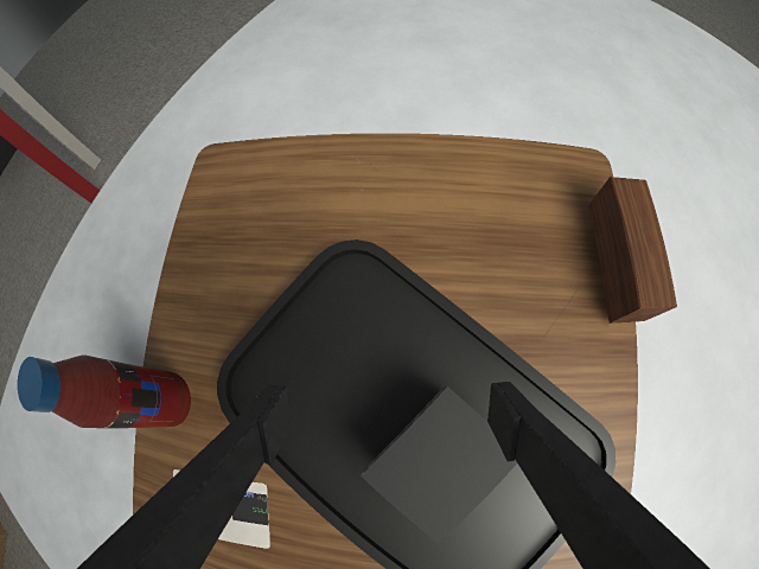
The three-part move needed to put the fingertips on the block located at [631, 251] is 0.17 m to the right, 0.05 m up and 0.10 m forward.
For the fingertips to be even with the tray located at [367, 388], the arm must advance 0.12 m.
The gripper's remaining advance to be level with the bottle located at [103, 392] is 0.04 m.
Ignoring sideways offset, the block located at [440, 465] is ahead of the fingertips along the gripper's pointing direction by 0.05 m.
